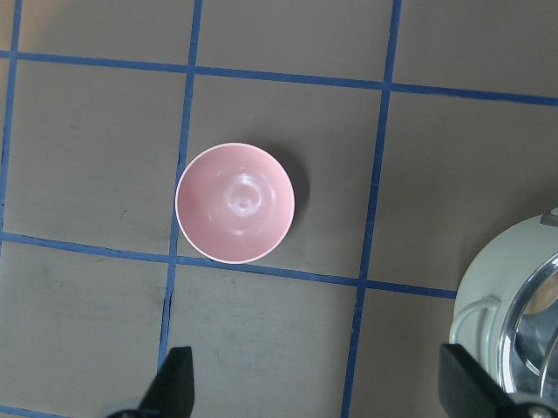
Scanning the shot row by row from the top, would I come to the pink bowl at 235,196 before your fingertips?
yes
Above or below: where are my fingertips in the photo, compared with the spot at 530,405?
above
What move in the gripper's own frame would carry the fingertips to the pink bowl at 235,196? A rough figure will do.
7 centimetres left, 4 centimetres up, 34 centimetres forward
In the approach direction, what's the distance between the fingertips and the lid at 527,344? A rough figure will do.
roughly 26 centimetres
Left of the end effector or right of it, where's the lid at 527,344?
right
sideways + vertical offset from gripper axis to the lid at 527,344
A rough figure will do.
26 centimetres right, 12 centimetres down
